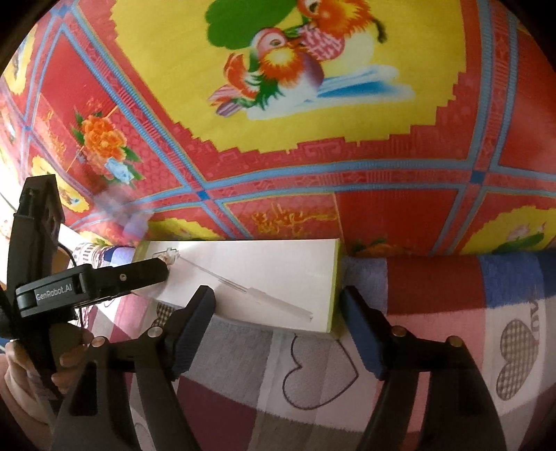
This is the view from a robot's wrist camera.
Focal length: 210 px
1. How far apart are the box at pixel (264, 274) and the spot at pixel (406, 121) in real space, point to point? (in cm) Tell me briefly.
I'd say 10.3 cm.
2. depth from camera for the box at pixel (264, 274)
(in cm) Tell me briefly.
Its depth is about 11.9 cm.
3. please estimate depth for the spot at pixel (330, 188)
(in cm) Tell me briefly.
Maybe 9.7 cm.
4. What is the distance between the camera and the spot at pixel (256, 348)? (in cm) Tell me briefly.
I'd say 13.8 cm.
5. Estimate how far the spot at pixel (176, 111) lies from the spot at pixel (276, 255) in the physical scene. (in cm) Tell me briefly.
Approximately 9.2 cm.
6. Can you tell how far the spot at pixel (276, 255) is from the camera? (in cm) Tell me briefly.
That's 12.1 cm.
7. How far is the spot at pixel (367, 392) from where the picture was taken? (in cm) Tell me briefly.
About 9.3 cm.
